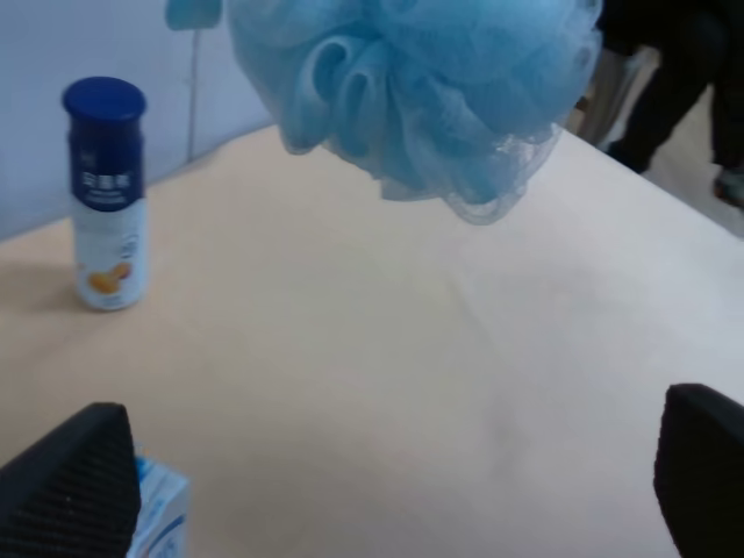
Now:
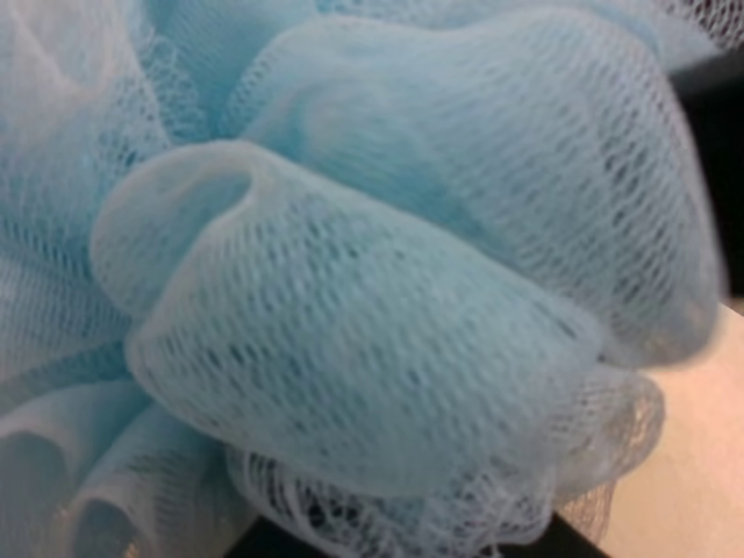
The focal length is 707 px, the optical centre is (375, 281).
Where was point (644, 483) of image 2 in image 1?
[600, 321]
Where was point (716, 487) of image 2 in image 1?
[658, 329]
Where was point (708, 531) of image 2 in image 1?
[648, 356]
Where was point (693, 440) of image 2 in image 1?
[642, 296]
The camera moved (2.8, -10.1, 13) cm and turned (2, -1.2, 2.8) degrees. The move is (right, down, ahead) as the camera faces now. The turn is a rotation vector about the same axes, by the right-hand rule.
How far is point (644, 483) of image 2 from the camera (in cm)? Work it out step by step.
In image 1: (600, 321)
Lens distortion: small
With the camera's turn undone = (600, 321) rotated by (-2, 1.2, -2.8) degrees = (619, 335)
Disparity in y = 335 - 483 = -148 px
Pixels from centre = 335 - 281 = 54 px
Depth = (focal length * move down - pixels from centre * move ahead) / disparity = (707 * (-10.1) - 54 * 13) / (-148) = (-7140.7 - 702) / (-148) = -7842.7 / (-148) = 53.0 cm
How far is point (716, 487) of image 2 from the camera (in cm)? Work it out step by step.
In image 1: (658, 329)
Lens distortion: small
With the camera's turn undone = (658, 329) rotated by (-2, 1.2, -2.8) degrees = (679, 340)
Disparity in y = 340 - 487 = -147 px
Pixels from centre = 340 - 281 = 59 px
Depth = (focal length * move down - pixels from centre * move ahead) / disparity = (707 * (-10.1) - 59 * 13) / (-147) = (-7140.7 - 767) / (-147) = -7907.7 / (-147) = 53.8 cm
